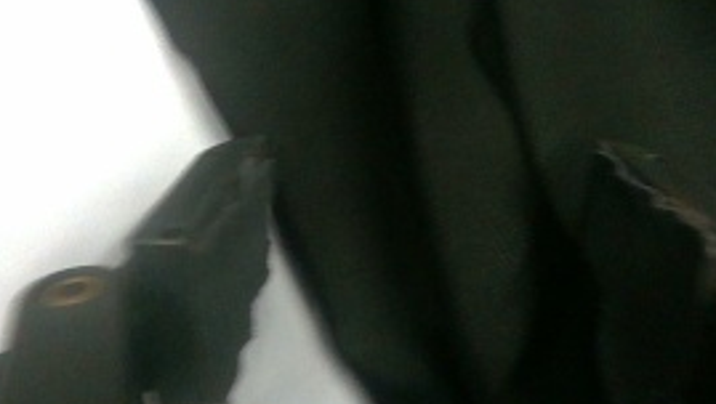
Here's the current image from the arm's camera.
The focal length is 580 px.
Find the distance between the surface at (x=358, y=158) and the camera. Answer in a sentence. Measured from the camera, the surface at (x=358, y=158) is 5 inches away.
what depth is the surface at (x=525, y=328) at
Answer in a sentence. The photo places the surface at (x=525, y=328) at a depth of 4 inches.
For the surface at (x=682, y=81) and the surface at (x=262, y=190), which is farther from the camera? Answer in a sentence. Between the surface at (x=682, y=81) and the surface at (x=262, y=190), the one lying at greater depth is the surface at (x=682, y=81).
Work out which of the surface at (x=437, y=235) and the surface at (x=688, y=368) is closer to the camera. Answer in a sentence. Of the two, the surface at (x=437, y=235) and the surface at (x=688, y=368), the one nearest the camera is the surface at (x=688, y=368).
